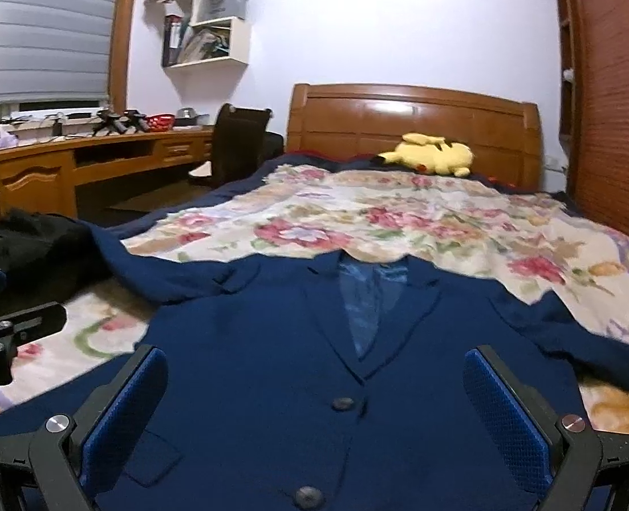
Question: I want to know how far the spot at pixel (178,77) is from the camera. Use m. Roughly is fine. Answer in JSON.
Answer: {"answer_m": 2.1}

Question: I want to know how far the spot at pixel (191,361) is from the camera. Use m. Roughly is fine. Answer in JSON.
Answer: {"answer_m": 0.4}

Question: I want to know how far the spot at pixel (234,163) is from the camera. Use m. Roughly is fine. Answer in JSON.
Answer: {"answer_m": 1.5}

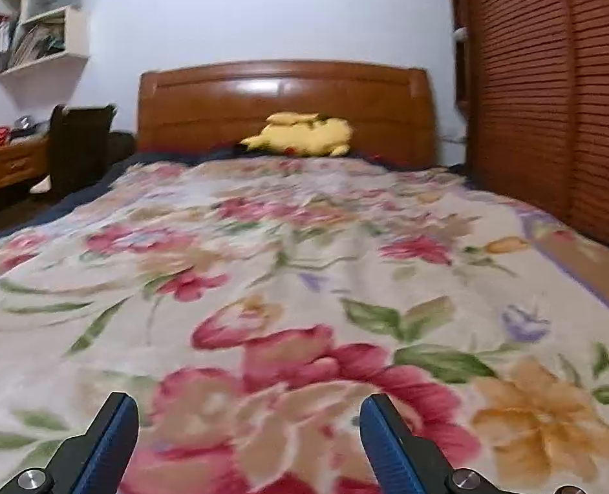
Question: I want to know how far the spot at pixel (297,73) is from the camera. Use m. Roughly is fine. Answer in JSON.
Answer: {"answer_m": 1.8}

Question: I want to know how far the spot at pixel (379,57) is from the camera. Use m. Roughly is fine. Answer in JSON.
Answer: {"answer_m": 1.9}

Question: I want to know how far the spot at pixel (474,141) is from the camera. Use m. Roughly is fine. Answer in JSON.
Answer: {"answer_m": 1.6}

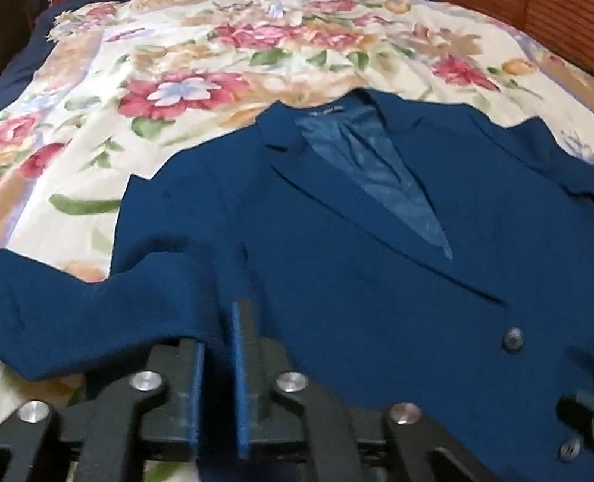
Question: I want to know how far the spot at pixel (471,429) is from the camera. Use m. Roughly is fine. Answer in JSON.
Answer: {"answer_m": 0.2}

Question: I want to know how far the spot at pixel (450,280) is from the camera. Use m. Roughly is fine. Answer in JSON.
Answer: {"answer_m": 0.3}

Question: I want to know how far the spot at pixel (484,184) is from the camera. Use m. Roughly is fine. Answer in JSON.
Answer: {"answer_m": 0.4}

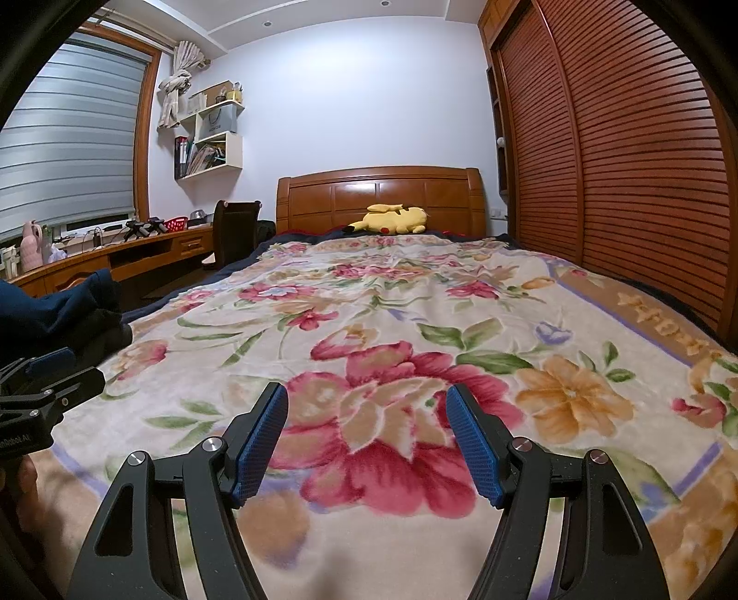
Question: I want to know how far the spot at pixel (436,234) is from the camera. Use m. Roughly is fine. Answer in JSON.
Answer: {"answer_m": 1.6}

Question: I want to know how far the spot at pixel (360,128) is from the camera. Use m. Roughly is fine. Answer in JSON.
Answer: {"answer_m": 1.8}

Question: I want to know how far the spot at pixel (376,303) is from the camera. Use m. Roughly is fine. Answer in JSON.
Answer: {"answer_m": 0.6}

